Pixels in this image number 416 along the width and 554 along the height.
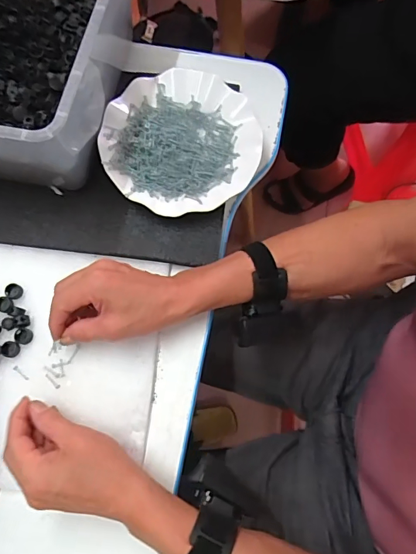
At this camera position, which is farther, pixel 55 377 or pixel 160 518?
pixel 55 377

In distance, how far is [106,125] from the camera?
490mm

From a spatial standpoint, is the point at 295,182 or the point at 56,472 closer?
the point at 56,472

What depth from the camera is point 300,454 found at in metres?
0.585

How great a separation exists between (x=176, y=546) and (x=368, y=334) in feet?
1.100

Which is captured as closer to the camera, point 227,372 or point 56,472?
point 56,472

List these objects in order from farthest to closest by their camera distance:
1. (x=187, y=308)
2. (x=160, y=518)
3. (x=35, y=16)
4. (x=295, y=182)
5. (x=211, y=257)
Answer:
(x=295, y=182) > (x=35, y=16) > (x=211, y=257) > (x=187, y=308) > (x=160, y=518)

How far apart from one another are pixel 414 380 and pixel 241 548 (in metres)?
0.208

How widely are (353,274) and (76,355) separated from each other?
0.300 meters

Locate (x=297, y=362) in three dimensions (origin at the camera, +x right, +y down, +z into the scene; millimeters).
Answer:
(119, 115, 558)

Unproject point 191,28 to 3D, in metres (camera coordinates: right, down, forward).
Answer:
(-0.060, -0.897, 1.513)

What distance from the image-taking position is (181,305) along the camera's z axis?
16.25 inches

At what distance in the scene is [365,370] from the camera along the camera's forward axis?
523 millimetres

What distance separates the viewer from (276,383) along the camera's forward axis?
1.930 feet

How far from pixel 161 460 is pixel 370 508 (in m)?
0.216

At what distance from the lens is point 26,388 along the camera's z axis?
0.436m

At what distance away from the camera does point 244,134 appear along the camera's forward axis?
49.9cm

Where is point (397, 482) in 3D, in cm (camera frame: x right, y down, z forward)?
(16.5, 17.9, 36.4)

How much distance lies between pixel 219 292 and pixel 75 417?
0.196m

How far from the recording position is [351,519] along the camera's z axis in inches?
18.95

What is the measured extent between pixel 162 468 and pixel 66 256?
0.251 meters

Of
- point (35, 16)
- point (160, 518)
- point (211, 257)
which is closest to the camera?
point (160, 518)

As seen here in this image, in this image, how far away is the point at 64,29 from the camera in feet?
1.627
